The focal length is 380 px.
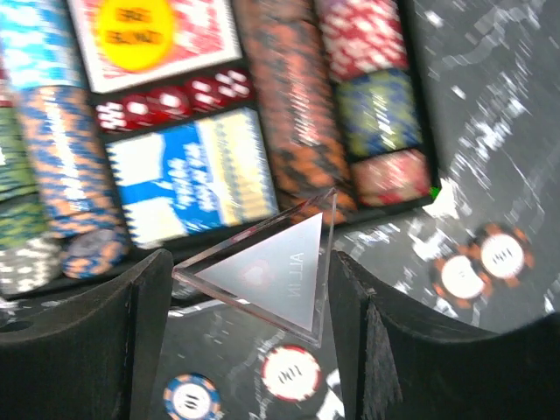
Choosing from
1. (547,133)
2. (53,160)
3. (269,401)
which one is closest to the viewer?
(53,160)

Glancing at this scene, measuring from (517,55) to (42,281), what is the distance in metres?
0.327

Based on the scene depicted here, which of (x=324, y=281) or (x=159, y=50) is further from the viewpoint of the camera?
(x=159, y=50)

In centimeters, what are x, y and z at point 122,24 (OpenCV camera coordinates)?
(-9.1, -10.7, 21.6)

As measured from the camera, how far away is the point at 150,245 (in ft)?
0.769

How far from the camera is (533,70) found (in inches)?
9.53

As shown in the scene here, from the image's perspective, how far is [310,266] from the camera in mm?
148

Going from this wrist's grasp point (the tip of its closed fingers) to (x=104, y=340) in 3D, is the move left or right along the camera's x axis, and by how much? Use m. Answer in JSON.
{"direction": "left", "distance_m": 0.028}

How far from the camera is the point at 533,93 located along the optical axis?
0.243 meters

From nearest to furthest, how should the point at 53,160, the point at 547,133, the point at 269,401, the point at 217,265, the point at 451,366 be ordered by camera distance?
the point at 451,366, the point at 217,265, the point at 53,160, the point at 547,133, the point at 269,401

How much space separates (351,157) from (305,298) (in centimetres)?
9.7

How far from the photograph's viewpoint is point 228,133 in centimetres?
22.6

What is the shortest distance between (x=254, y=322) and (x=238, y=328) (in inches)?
0.48

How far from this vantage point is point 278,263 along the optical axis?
145 mm

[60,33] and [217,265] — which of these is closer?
[217,265]

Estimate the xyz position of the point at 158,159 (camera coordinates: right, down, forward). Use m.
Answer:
(-0.074, -0.031, 0.229)

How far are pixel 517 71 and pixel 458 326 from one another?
0.231 meters

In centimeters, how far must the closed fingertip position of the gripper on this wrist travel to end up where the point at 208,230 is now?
9.0

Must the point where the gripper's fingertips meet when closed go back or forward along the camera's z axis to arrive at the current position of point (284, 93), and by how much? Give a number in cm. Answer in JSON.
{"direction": "forward", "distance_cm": 5.8}

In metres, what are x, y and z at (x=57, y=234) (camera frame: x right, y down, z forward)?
(-0.131, 0.015, 0.219)

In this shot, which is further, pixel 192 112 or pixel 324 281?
pixel 192 112

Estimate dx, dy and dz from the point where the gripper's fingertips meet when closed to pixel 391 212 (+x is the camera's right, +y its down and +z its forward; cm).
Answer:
(7.4, -1.8, 6.6)

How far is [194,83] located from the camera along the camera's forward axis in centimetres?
22.5

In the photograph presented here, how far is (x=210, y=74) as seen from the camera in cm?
22.5

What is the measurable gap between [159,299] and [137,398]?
0.103ft

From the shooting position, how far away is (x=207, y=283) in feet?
0.473
